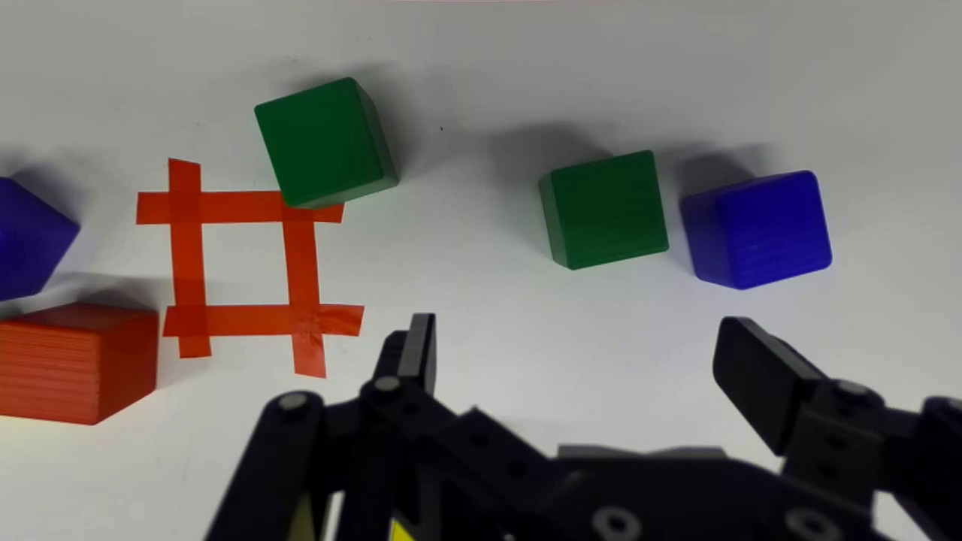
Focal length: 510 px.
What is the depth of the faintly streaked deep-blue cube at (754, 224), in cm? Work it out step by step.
Actual size ≈ 5.1 cm
Opposite edges: (745, 181), (768, 283)
Size in pixels = sqrt((768 - 745)^2 + (283 - 181)^2) = 105 px
Distance from the camera = focal length * actual size / size in pixels = 510 * 5.1 / 105 = 24.8 cm
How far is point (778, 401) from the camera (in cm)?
12.8
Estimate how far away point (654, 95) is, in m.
0.29
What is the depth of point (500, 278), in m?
0.30
